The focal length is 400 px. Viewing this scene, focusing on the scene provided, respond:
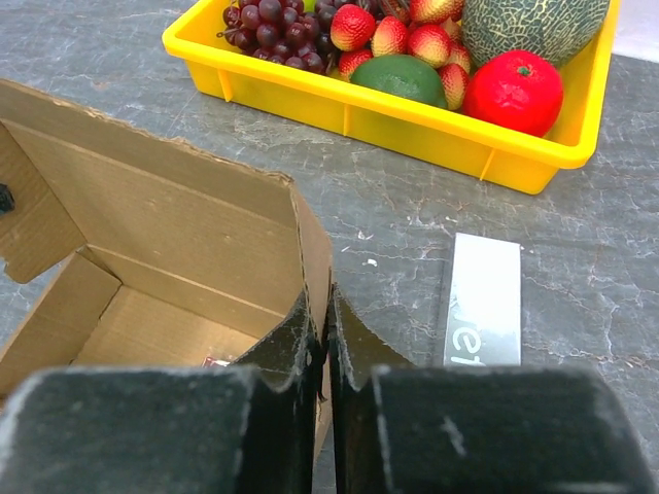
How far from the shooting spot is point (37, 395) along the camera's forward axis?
1.29 inches

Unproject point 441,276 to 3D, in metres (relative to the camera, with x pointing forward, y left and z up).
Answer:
(0.299, -0.084, -0.021)

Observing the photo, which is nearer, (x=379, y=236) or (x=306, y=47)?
(x=379, y=236)

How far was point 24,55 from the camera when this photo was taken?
1.501 feet

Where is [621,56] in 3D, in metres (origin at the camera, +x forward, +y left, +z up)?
(0.433, -0.319, 0.208)

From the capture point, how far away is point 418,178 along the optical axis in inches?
13.71

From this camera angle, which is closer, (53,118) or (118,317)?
(53,118)

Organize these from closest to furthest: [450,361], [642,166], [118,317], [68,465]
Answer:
[68,465]
[450,361]
[118,317]
[642,166]

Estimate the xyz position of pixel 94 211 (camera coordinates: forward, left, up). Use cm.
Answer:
(20.2, 11.8, 1.8)

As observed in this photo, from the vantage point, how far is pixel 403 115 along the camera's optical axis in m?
0.309

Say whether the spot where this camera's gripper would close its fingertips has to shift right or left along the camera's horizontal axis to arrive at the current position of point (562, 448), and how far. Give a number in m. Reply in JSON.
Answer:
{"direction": "right", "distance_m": 0.020}

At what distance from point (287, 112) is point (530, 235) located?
0.784 ft

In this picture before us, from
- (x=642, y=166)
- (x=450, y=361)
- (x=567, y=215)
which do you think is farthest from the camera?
(x=642, y=166)

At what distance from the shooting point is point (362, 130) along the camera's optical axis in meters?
0.353

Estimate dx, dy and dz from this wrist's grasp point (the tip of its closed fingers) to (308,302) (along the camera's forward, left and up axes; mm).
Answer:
(-36, 3, 3)

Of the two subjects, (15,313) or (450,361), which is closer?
(450,361)

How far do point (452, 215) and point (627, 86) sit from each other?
258mm

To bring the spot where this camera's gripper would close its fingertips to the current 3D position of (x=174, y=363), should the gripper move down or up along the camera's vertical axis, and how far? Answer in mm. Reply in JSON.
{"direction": "down", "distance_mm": 58}

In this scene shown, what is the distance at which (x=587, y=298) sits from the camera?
0.287m

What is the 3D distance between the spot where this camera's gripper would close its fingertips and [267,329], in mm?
106

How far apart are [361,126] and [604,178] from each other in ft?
0.706

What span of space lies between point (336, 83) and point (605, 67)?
0.221 m

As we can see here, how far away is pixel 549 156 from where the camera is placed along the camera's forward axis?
0.281 m

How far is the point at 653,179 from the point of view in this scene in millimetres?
343

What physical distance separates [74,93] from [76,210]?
289 millimetres

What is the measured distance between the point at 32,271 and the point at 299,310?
17.9 centimetres

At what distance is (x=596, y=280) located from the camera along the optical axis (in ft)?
0.967
